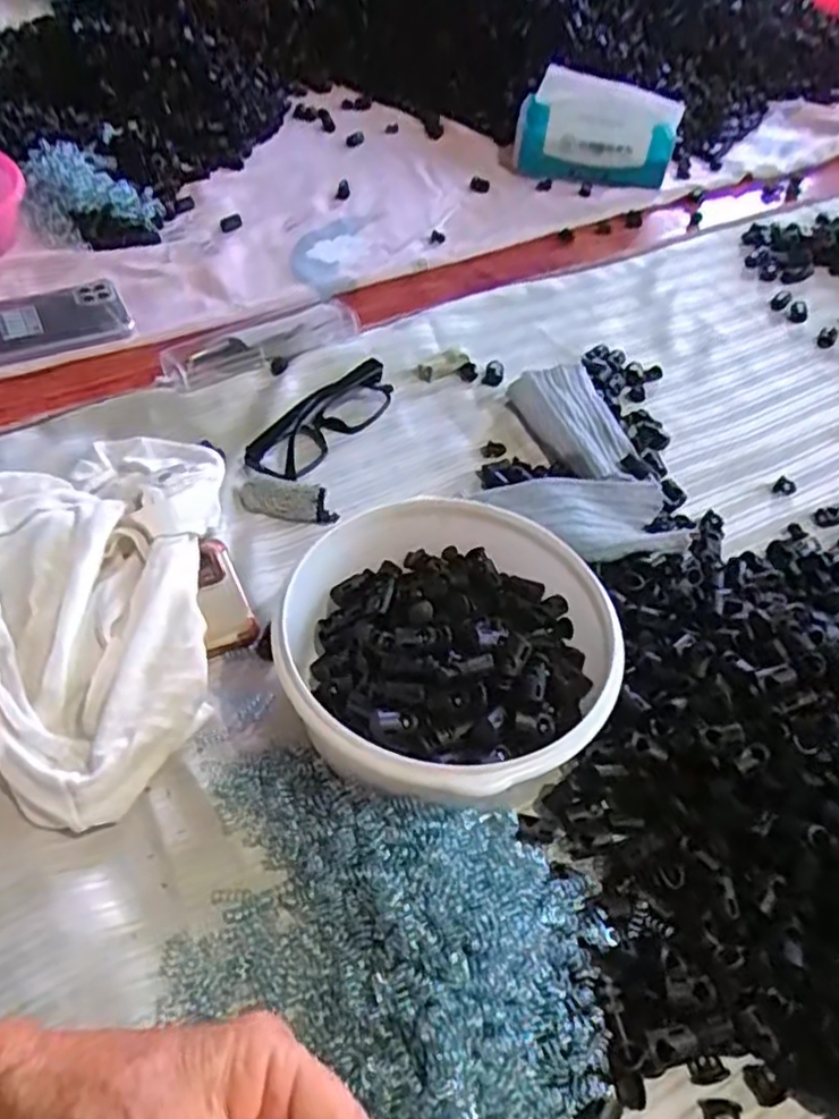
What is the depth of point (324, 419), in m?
0.528
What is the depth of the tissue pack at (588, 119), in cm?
80.4
